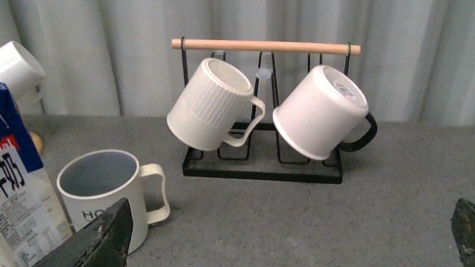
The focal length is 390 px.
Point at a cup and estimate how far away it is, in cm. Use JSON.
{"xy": [101, 177], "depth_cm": 44.6}
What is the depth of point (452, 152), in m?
0.614
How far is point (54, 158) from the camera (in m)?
0.591
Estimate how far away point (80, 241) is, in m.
0.079
